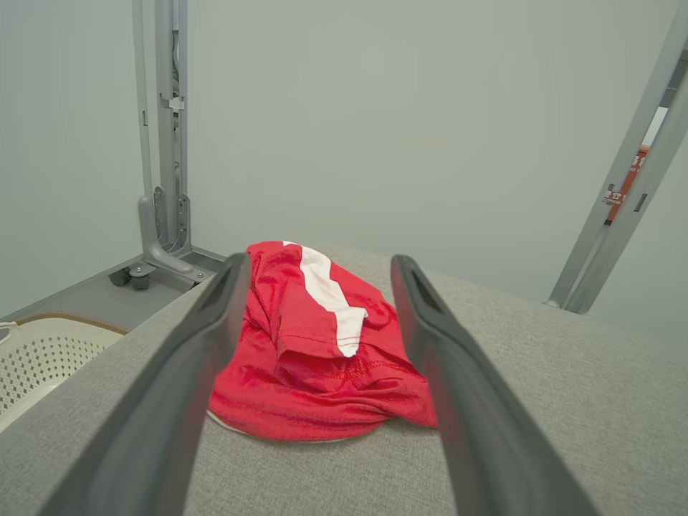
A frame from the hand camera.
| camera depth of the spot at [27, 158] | 0.579m |
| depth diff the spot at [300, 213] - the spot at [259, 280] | 0.556m |
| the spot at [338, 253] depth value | 0.523m |
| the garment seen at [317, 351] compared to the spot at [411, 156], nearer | the garment seen at [317, 351] |
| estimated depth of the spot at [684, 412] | 0.329m |
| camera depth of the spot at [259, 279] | 0.350m |
